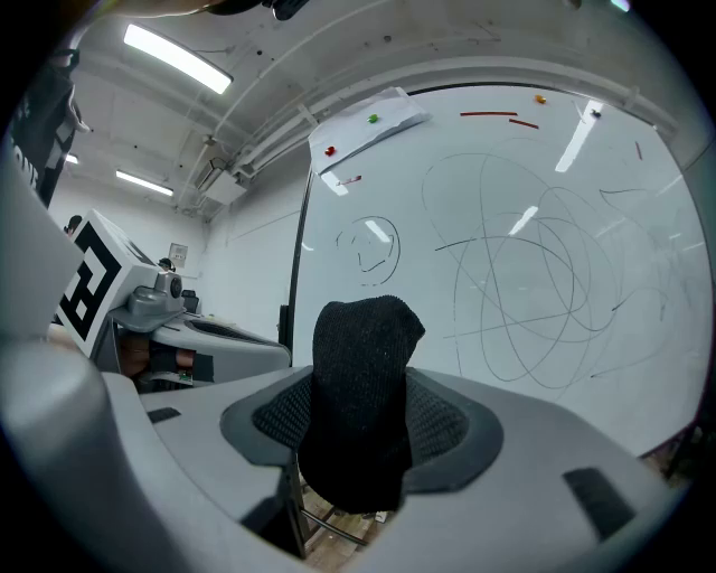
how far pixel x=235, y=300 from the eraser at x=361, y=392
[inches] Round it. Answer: In the real scene, pixel x=235, y=300 and the eraser at x=361, y=392 are separated by 109 inches, point to point.
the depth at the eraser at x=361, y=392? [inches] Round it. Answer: The eraser at x=361, y=392 lies at roughly 3 inches from the camera.
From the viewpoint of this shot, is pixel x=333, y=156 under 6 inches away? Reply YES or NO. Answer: NO.
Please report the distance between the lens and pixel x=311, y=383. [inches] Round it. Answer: Pixel x=311, y=383 has a depth from the camera of 4 inches.
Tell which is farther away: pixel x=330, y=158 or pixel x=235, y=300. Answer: Comparing pixel x=235, y=300 and pixel x=330, y=158, the more distant object is pixel x=235, y=300.
